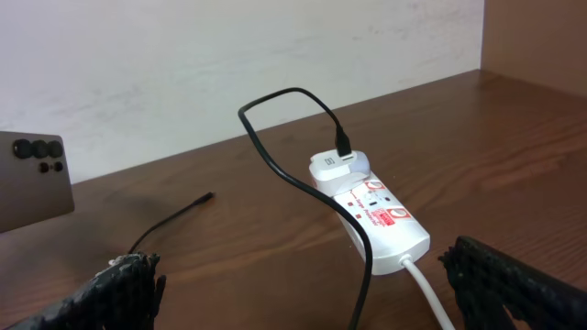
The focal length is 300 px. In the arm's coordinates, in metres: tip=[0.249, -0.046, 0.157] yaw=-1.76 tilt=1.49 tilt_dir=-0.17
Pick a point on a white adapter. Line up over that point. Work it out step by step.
White adapter: pixel (338, 165)
Where the gripper would land: below the image
Gap right in the image: about 0.035 m
Gap up in the image: about 0.234 m
Image right, in the arm's axes = (cos(yaw), sin(yaw)) = (cos(-1.76), sin(-1.76)) = (-0.188, -0.982)
Image up, in the arm's axes = (-sin(yaw), cos(yaw)) = (0.982, -0.188)
Move = gap right * image right + gap up * image up = 0.035 * (-0.188, -0.982) + 0.234 * (0.982, -0.188) = (0.223, -0.078) m
Target = tip + move = (0.249, -0.046) + (0.223, -0.078) = (0.472, -0.124) m
Length of the move = sqrt(0.223^2 + (-0.078)^2) = 0.236 m
Lined up before moving (within 0.02 m)? 0.236 >= 0.02, so no
